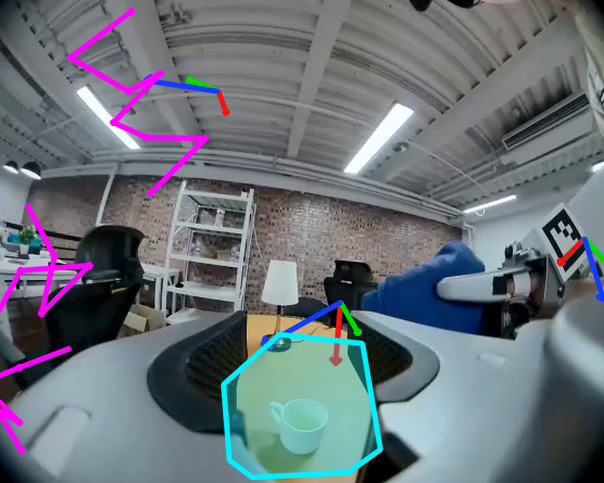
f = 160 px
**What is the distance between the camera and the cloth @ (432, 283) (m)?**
Approximately 0.17 m.

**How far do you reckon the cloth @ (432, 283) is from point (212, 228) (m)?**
About 2.15 m apart.

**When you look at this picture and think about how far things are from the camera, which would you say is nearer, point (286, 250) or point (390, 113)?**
Point (390, 113) is closest.

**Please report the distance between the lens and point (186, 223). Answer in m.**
Estimated at 1.81 m.

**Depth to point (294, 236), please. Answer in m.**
That's 2.77 m.

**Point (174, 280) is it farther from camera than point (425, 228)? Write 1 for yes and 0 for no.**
0

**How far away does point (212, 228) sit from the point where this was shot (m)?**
1.88 m, roughly.

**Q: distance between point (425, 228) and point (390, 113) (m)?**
Estimated: 3.47 m.

